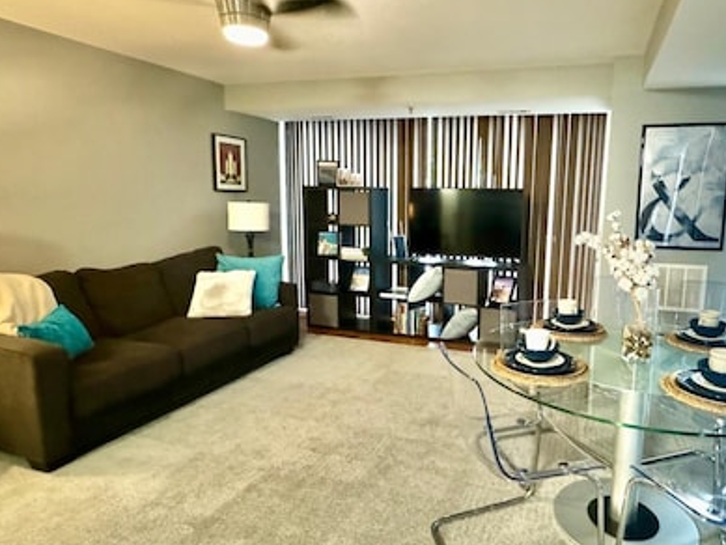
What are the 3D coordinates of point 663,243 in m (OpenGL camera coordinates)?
(2.40, 0.23, -3.44)

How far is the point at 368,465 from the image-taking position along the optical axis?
8.76ft

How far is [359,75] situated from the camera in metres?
4.52

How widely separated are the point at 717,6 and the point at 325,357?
150 inches

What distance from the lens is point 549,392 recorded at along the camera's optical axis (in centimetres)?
183

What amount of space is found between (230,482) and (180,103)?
3563 millimetres

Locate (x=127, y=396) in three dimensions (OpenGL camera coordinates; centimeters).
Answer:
(-133, -73, -314)

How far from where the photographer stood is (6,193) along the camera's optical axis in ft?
12.0

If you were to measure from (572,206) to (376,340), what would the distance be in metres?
2.48

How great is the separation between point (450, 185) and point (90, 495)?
403cm

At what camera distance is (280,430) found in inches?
124

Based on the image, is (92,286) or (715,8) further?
(92,286)

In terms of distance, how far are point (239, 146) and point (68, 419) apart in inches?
135

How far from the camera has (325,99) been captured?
188 inches

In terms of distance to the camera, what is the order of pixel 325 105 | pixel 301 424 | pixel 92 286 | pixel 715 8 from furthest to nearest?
1. pixel 325 105
2. pixel 92 286
3. pixel 301 424
4. pixel 715 8

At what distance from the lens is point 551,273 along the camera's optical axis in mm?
4842

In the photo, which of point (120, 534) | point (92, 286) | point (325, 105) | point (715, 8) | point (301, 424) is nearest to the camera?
point (715, 8)

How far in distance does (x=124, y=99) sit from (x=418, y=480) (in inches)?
150

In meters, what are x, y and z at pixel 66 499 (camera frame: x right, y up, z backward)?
(-1.36, -1.08, -2.58)

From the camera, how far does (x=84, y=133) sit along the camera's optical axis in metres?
4.10

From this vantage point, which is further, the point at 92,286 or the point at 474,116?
the point at 474,116

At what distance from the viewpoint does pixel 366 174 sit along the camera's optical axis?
5772mm

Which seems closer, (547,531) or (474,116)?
(547,531)
